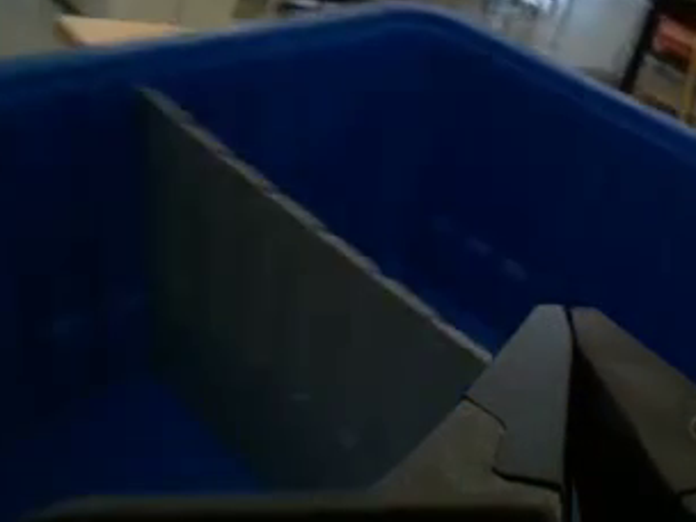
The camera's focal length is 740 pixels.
1. Depth estimate for point x=165, y=65, please. In cm, please.
About 37.4cm
2. Estimate the true distance between point x=617, y=177 and point x=165, y=65. In cm, please.
About 25.2cm
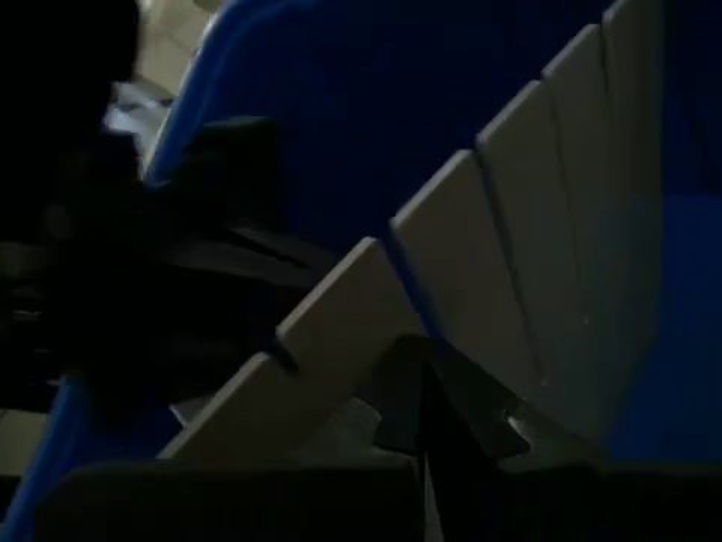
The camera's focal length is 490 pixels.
3. Depth estimate for point x=208, y=497, please. In cm, please.
About 3.5cm
4. Estimate the true distance between point x=295, y=419 and point x=501, y=417. In cm, please.
About 4.5cm
